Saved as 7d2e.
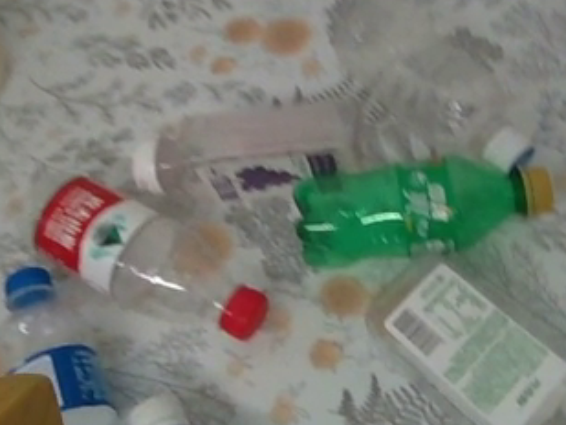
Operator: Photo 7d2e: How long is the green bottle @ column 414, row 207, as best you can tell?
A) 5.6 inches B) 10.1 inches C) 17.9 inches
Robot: A) 5.6 inches
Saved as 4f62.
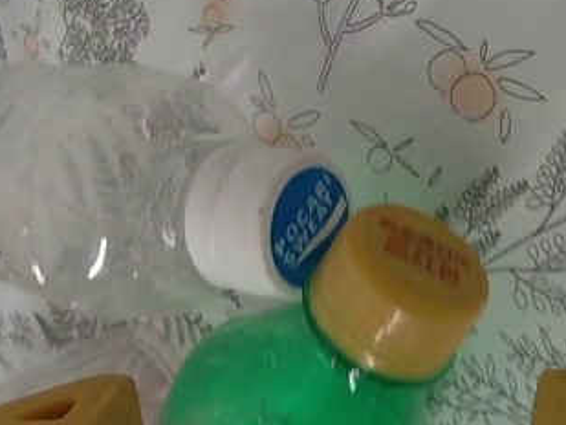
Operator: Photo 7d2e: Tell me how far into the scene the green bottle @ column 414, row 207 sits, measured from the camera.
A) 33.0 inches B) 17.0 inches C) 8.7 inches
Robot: B) 17.0 inches
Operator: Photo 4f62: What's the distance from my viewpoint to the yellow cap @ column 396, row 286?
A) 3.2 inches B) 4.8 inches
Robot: B) 4.8 inches
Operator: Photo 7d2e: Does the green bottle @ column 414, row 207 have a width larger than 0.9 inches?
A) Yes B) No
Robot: A) Yes
